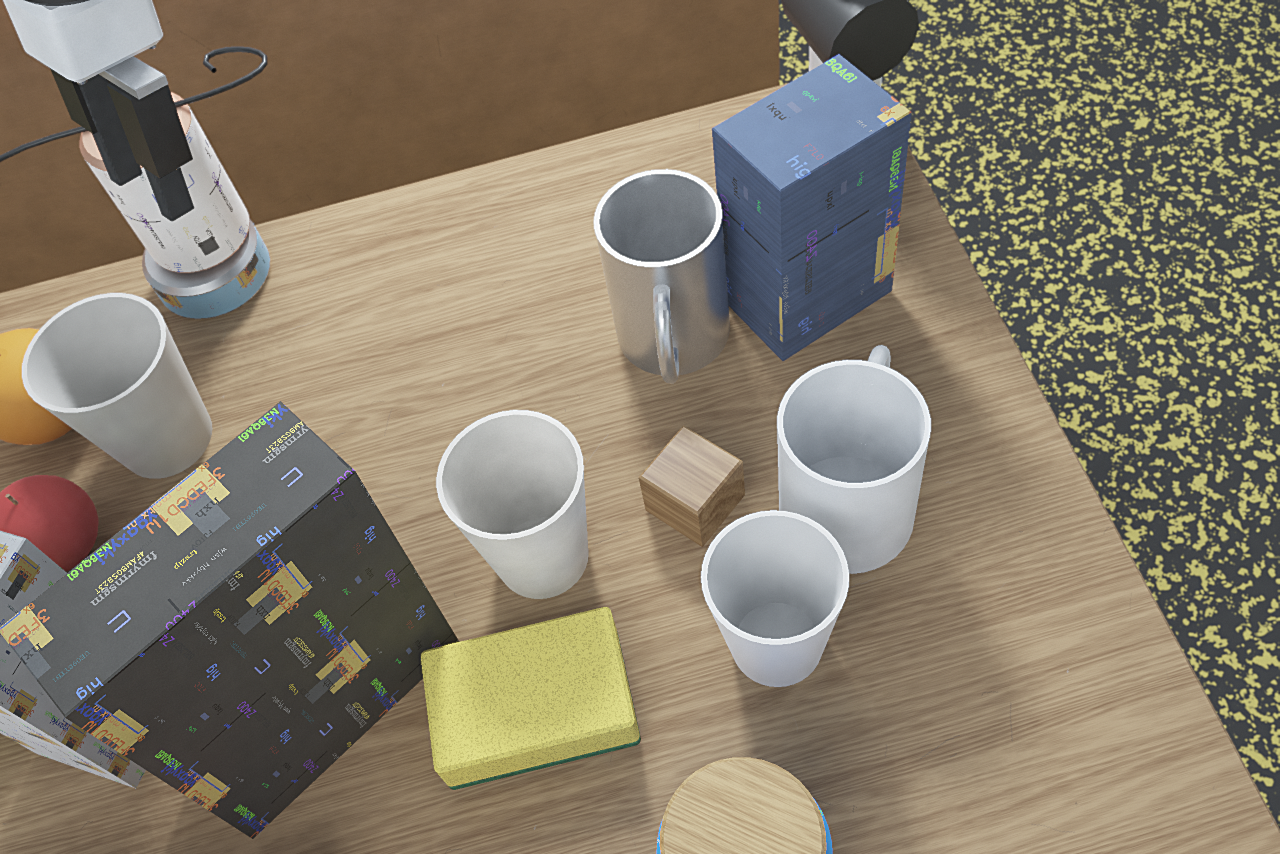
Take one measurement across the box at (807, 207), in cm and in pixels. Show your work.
Actual size ≈ 11.1 cm
Endpoints: (722, 214), (901, 200)
Size in pixels = √((901 - 722)² + (214 - 200)²) = 180 px
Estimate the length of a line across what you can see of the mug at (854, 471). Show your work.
Actual size ≈ 12.8 cm
Endpoints: (852, 360), (857, 572)
Size in pixels = √((857 - 852)² + (572 - 360)²) = 212 px
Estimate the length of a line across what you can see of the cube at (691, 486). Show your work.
Actual size ≈ 5.8 cm
Endpoints: (663, 521), (721, 449)
Size in pixels = √((721 - 663)² + (521 - 449)²) = 92 px
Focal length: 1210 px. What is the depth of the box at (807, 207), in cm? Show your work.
Distance = focal length × actual size / size in pixels = 1210 × 11.1 / 180 = 74.6 cm
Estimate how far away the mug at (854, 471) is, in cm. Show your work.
Distance = focal length × actual size / size in pixels = 1210 × 12.8 / 212 = 73.1 cm
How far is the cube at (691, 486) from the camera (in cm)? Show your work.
Distance = focal length × actual size / size in pixels = 1210 × 5.8 / 92 = 76.3 cm
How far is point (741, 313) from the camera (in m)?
0.83
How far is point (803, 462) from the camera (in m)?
0.75
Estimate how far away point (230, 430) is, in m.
0.83
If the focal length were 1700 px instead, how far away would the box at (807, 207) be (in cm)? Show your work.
Distance = focal length × actual size / size in pixels = 1700 × 11.1 / 180 = 104.8 cm
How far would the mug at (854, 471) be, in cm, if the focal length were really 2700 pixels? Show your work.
Distance = focal length × actual size / size in pixels = 2700 × 12.8 / 212 = 163.0 cm
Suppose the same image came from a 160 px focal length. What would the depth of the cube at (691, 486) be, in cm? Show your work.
Distance = focal length × actual size / size in pixels = 160 × 5.8 / 92 = 10.1 cm
